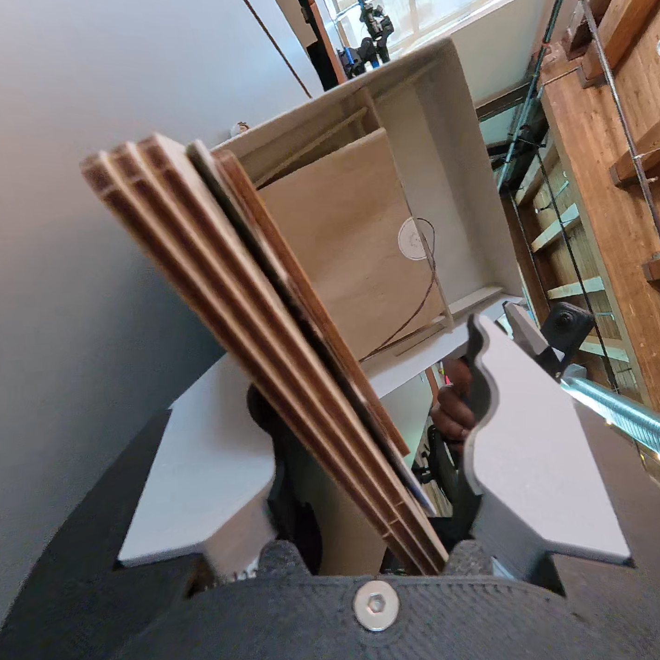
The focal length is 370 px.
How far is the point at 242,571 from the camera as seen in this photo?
69 millimetres

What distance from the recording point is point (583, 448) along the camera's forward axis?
7.0cm

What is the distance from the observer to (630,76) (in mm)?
3828

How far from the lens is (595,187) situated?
428.5cm

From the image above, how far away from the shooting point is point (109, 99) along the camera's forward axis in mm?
181

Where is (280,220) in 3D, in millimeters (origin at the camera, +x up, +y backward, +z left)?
(46, -167, 19)

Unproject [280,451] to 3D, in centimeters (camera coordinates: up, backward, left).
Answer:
(-2.8, -8.4, 1.1)

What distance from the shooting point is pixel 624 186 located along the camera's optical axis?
164.34 inches

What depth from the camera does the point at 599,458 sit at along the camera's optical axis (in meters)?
0.068

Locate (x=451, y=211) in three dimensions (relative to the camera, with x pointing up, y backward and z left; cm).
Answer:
(8.3, -26.2, -8.8)

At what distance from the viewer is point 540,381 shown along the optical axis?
8.9cm

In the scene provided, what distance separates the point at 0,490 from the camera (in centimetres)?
9.2

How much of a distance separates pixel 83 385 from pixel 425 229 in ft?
0.712

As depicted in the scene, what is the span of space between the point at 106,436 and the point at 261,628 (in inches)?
3.58

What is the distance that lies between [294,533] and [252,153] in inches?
6.84

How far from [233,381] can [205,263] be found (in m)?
0.039
